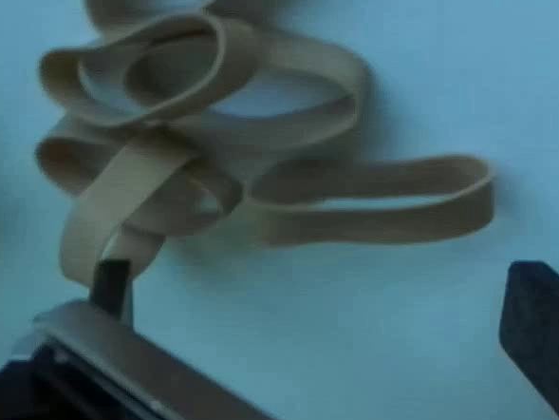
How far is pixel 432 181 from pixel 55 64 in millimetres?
90

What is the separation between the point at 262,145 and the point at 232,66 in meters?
0.031

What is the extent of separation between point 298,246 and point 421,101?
0.053 metres

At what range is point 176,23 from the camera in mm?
139

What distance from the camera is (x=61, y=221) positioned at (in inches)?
8.01

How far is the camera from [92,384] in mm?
101

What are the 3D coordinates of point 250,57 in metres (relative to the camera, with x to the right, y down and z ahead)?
(-0.006, -0.030, 0.137)

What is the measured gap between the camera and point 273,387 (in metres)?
0.227

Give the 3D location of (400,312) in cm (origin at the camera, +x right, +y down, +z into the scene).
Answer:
(3.2, 2.7, 19.4)

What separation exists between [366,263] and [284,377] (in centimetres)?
5.7

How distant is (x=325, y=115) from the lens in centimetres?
15.6

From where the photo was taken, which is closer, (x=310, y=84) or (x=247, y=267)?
(x=310, y=84)

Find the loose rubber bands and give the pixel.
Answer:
(237, 65)

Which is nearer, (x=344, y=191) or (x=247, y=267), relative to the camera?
(x=344, y=191)

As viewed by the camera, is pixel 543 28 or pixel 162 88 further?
pixel 162 88

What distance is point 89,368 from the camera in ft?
0.337

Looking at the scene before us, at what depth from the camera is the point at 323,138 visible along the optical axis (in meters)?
0.153

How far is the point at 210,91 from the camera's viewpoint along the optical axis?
0.445ft
